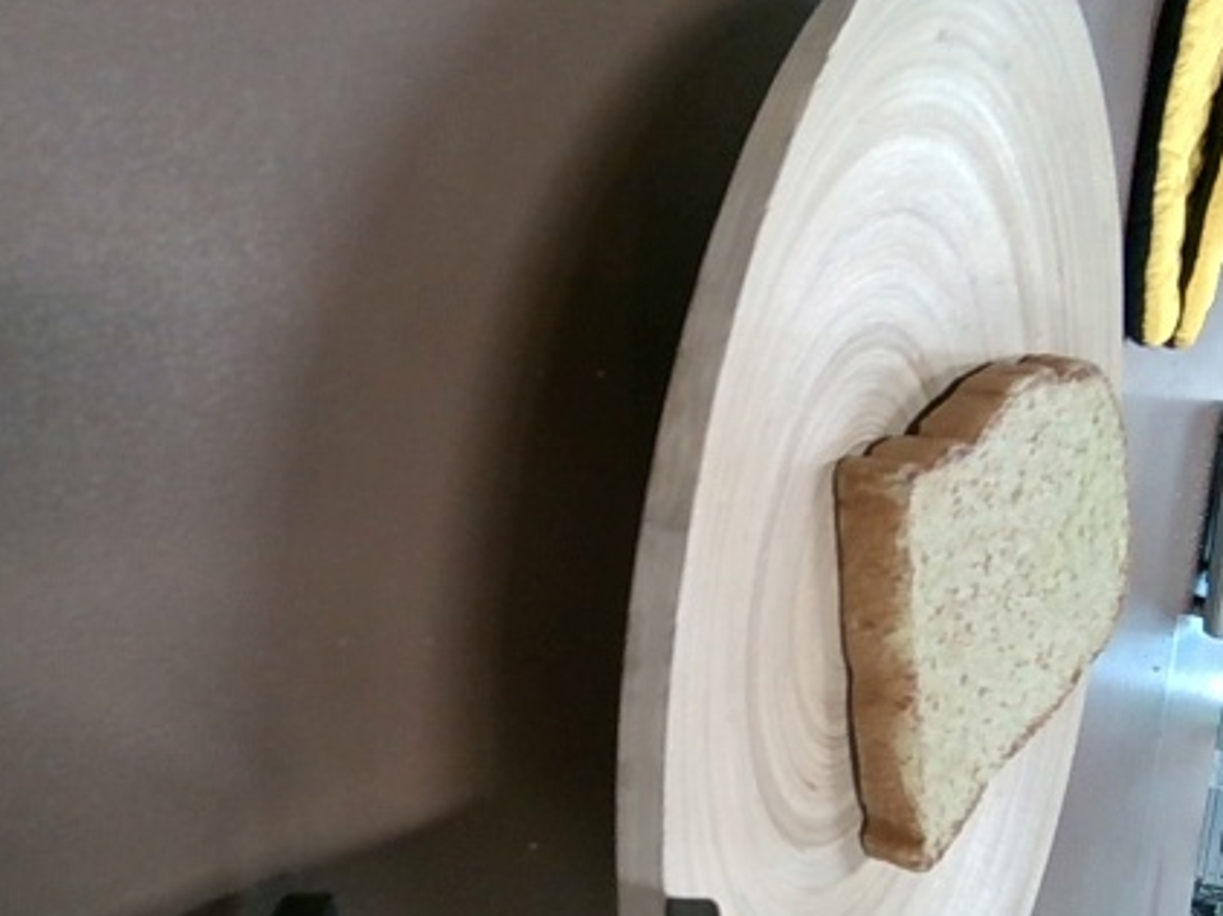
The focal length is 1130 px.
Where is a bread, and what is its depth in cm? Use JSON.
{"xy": [981, 520], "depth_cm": 29.1}
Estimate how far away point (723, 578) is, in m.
0.20
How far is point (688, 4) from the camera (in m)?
0.22
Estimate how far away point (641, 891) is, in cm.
15.8
